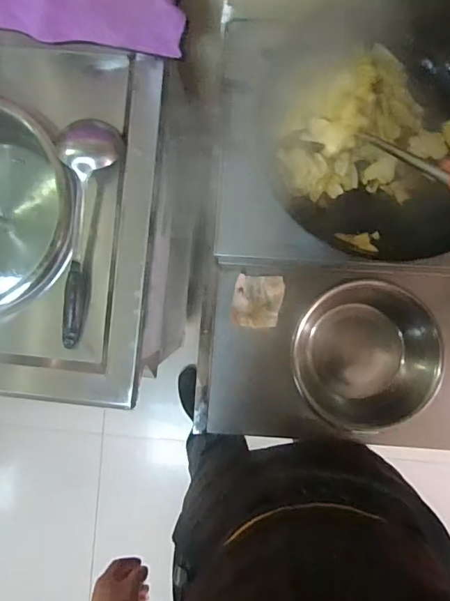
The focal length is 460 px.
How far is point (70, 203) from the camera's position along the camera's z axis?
2.269ft

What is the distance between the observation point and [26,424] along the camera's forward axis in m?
2.14

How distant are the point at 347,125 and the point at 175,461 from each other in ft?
4.43

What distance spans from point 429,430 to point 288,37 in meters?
0.74

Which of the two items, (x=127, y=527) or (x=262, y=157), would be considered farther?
(x=127, y=527)

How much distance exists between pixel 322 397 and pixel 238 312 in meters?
0.27

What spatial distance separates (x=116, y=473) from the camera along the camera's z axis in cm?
153.5

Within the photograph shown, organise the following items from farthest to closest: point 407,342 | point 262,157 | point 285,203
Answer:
1. point 407,342
2. point 262,157
3. point 285,203

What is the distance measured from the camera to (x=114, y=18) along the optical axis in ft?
2.03

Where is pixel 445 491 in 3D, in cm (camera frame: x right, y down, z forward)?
(41.0, 35.4, 86.4)

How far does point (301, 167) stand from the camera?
0.71m

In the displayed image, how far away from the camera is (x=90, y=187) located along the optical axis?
0.69 m

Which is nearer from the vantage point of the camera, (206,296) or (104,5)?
(104,5)

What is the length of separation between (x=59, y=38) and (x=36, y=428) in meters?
1.91

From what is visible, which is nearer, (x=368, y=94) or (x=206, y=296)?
(x=368, y=94)

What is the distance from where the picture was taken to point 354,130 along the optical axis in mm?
647

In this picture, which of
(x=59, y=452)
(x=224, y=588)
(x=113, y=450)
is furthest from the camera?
(x=59, y=452)

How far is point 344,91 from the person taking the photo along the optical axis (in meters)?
0.63

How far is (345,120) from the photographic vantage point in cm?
63.1

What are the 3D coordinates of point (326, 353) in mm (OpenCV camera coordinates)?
(204, 107, 935)

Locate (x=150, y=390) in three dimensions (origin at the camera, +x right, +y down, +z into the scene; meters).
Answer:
(-0.261, 0.315, 1.621)

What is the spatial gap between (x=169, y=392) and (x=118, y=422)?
21.3 cm

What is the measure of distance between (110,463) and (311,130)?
126.0 cm
